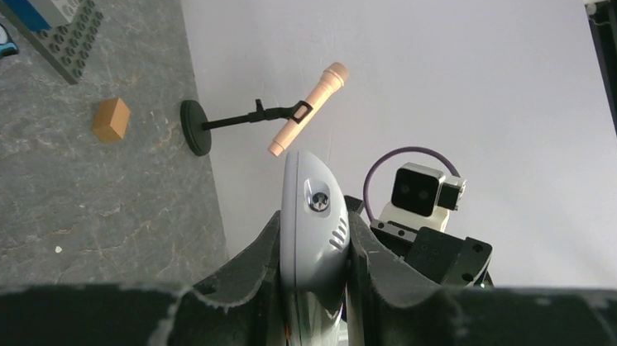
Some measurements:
Q: Quick question, how long is the orange-brown block near (112, 118), in cm? Answer in JSON.
A: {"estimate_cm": 5.6}
Q: Can you tell how far the orange-brown block near (112, 118) is from the camera, in cm? Answer in JSON.
A: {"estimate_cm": 41.1}
